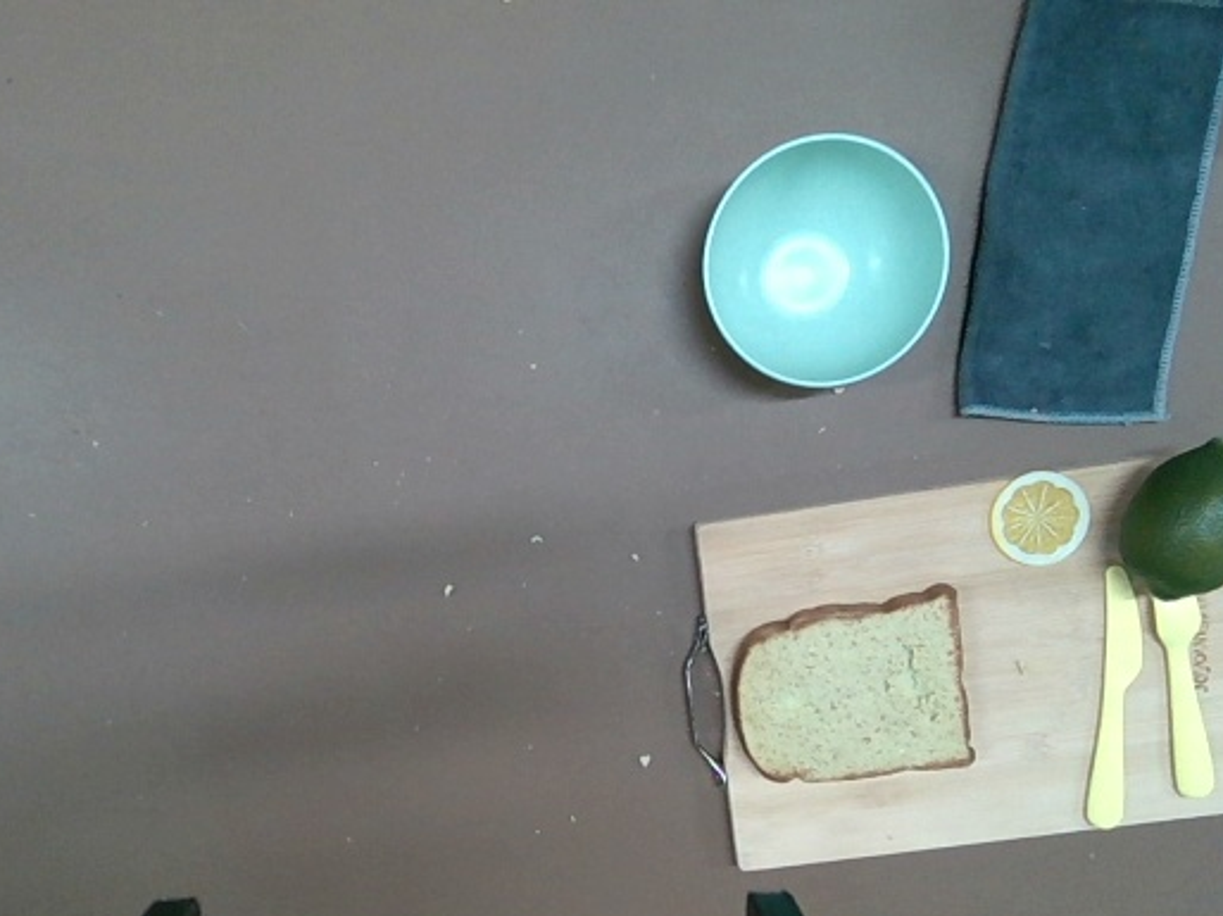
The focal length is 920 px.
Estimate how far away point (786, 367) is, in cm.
52.3
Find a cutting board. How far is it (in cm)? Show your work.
Position in the image: (1033, 619)
Edge pixels: (923, 494), (967, 843)
Apparent size = sqrt((967 - 923)^2 + (843 - 494)^2) = 352 px
Real size: about 23.2 cm
Depth = focal length * real size / apparent size = 920 * 23.2 / 352 = 60.6 cm
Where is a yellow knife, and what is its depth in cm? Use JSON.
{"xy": [1121, 612], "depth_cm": 56.3}
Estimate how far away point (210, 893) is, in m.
0.646
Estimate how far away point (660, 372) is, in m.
0.563
